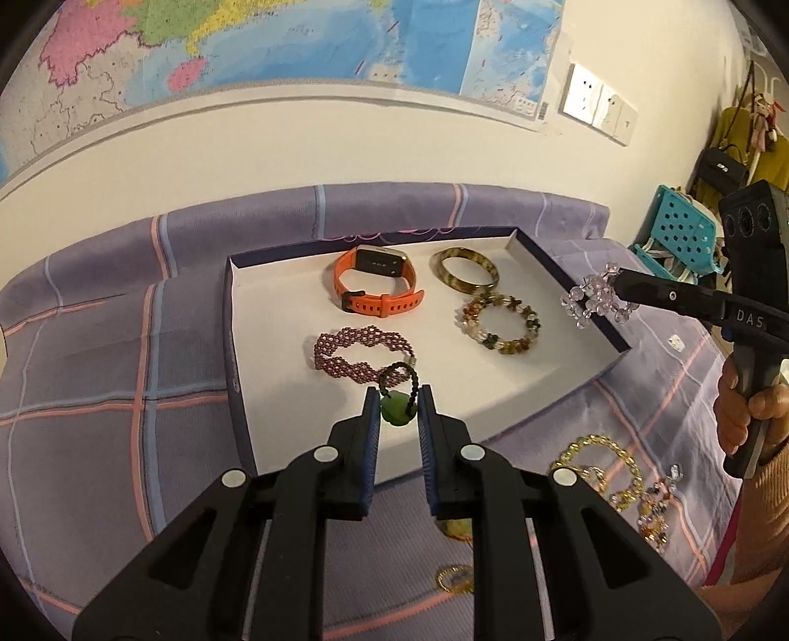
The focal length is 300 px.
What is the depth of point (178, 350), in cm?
17.5
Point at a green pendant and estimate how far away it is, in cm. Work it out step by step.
Location: (395, 404)
Opposite edges: (385, 396), (410, 420)
Span in pixels = sqrt((410 - 385)^2 + (420 - 396)^2) = 35 px
Real span ≈ 1.5 cm
Distance from the camera = focal length * real span / span in pixels = 300 * 1.5 / 35 = 12.9 cm
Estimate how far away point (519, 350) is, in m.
0.225
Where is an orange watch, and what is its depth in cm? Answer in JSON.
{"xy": [384, 261], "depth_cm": 25.0}
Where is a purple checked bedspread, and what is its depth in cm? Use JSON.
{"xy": [135, 348], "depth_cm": 16.4}
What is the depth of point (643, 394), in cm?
21.5
